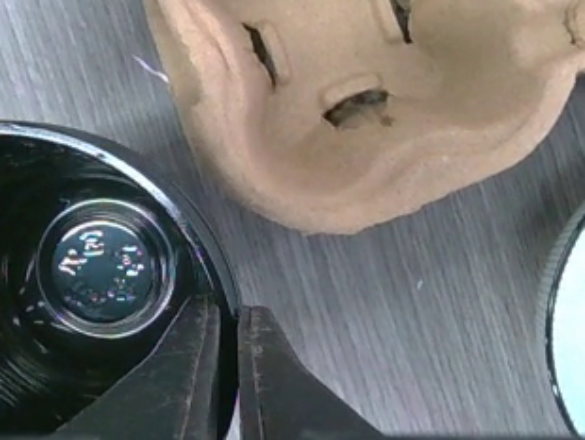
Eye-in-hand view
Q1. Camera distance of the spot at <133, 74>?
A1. 9.9 inches

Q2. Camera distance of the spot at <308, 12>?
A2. 8.8 inches

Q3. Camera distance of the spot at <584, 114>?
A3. 10.3 inches

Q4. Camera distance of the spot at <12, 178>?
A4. 6.8 inches

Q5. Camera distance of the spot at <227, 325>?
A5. 5.4 inches

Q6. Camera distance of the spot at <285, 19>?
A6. 8.7 inches

